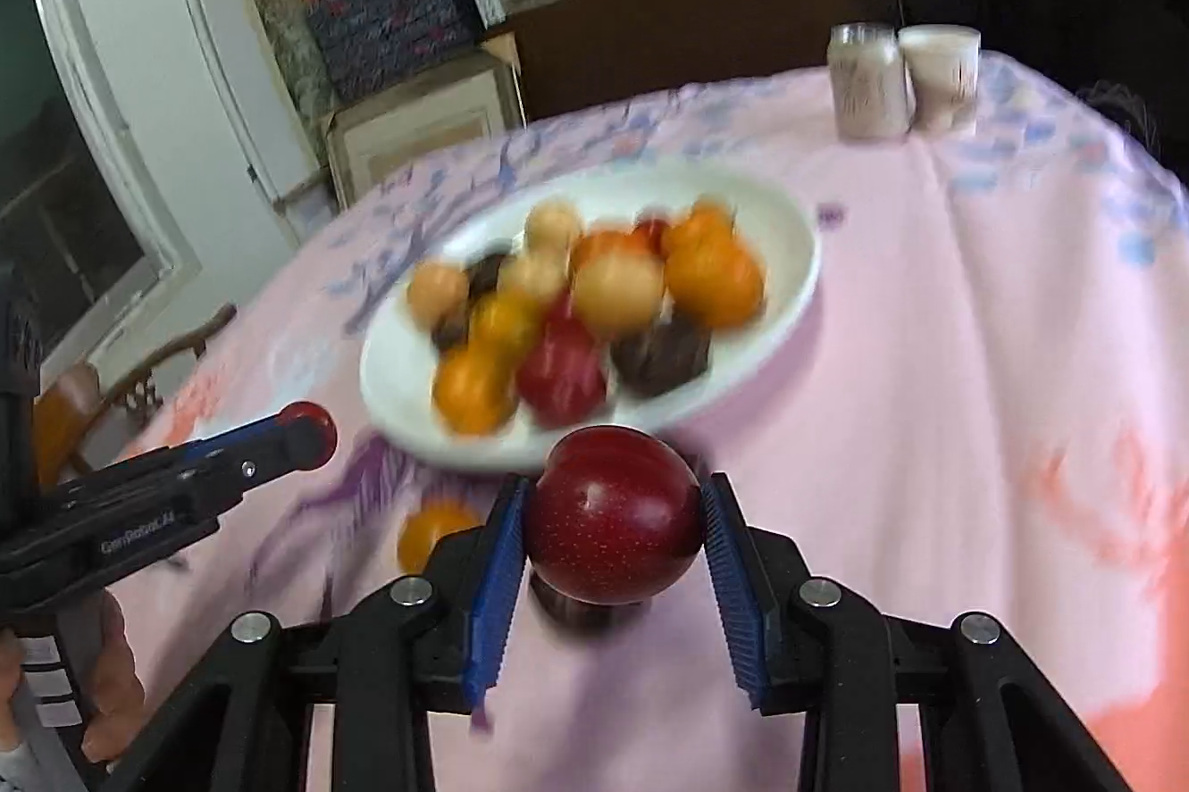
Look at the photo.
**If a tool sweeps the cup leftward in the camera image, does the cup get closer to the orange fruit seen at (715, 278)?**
yes

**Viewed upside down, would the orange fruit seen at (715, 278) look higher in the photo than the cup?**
yes

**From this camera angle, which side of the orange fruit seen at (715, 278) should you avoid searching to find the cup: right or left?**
left

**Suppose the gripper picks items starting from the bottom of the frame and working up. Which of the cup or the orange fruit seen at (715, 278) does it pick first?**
the orange fruit

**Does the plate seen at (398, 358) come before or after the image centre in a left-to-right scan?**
before

